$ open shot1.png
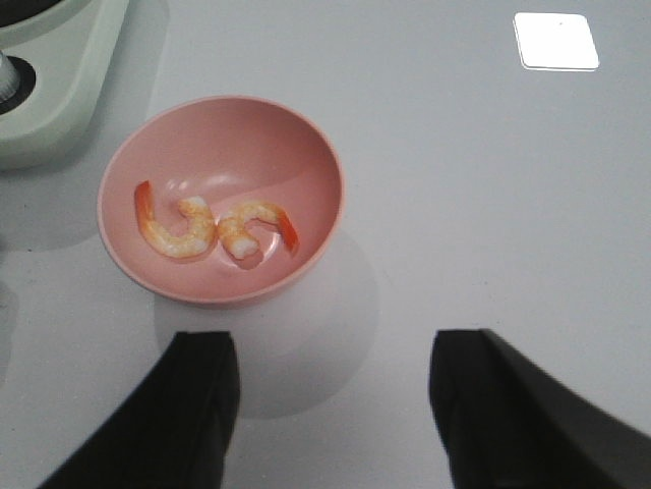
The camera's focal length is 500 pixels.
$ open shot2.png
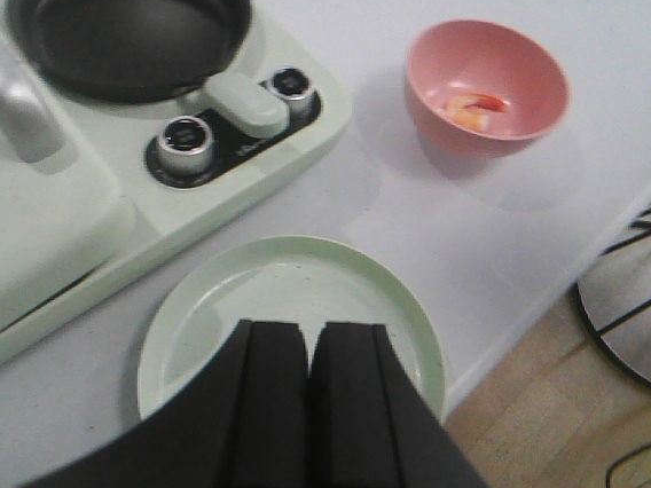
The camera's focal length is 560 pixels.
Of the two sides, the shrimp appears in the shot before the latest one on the left.
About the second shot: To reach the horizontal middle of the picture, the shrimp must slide left.
